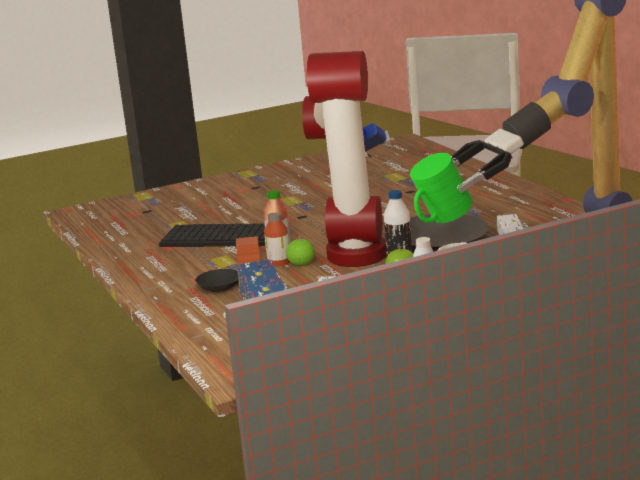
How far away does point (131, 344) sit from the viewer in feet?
14.221

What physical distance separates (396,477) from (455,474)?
12.7 cm

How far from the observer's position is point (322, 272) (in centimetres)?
280.8

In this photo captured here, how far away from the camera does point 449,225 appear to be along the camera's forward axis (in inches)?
118.69

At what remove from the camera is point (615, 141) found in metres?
2.637

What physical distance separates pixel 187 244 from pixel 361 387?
995mm

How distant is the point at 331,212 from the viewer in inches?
110.76

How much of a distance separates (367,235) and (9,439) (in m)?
1.535

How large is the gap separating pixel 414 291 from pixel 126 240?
1179mm

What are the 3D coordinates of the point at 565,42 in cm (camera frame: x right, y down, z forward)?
(115.9, -93.2, 584.5)

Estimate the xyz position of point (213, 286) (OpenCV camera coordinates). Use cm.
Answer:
(-23.4, 10.2, 271.7)

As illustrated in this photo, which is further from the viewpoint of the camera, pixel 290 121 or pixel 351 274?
pixel 290 121

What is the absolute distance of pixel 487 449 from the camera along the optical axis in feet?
7.643

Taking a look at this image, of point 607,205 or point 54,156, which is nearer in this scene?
point 607,205

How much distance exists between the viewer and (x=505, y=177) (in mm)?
3352

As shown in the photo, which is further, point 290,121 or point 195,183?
point 290,121

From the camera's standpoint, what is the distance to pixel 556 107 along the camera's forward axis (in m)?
2.483

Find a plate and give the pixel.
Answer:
(448, 231)

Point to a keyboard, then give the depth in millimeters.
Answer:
(212,235), 3062 millimeters
